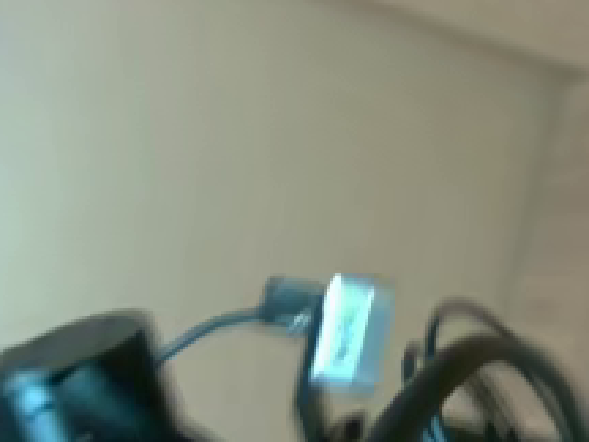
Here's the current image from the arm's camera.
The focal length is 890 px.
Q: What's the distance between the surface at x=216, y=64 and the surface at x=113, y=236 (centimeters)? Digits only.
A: 21.9
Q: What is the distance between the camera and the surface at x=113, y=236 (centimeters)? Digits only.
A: 96.6
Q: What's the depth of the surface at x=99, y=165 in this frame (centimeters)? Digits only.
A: 96.3
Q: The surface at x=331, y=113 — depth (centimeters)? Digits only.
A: 101.8
